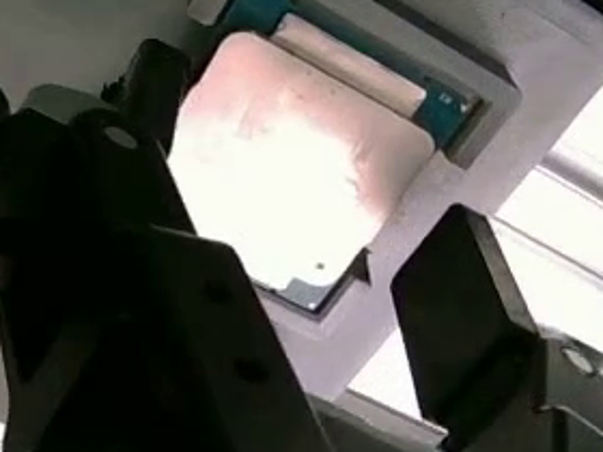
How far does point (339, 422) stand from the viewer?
9.1 centimetres

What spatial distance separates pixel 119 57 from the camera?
157 millimetres

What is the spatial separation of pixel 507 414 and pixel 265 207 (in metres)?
0.059

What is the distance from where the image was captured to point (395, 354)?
0.669 feet

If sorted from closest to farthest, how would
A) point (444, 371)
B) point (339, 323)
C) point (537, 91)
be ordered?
point (444, 371) → point (537, 91) → point (339, 323)

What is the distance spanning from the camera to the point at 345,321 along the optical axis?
19.1 cm

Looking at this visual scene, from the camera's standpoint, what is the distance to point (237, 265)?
0.318ft

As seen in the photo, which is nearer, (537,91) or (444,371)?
(444,371)

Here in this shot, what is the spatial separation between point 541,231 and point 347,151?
0.058 metres

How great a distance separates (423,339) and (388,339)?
0.051 metres

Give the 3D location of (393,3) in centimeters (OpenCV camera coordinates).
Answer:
(1.6, -4.0, 15.3)

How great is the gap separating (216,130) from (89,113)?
0.033 metres

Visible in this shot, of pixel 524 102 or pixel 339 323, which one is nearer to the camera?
pixel 524 102

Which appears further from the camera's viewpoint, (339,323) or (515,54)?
(339,323)

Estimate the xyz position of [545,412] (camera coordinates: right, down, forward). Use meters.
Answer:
(0.030, 0.023, 0.108)

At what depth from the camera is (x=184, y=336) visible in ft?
0.268

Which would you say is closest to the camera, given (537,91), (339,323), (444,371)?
(444,371)

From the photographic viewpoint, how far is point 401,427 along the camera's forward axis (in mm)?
219

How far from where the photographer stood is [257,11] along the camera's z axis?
14.2 centimetres

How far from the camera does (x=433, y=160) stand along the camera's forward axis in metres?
0.168

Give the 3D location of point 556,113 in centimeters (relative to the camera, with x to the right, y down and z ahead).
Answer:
(4.8, -2.2, 16.5)

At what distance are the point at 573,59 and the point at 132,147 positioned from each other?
8.7cm
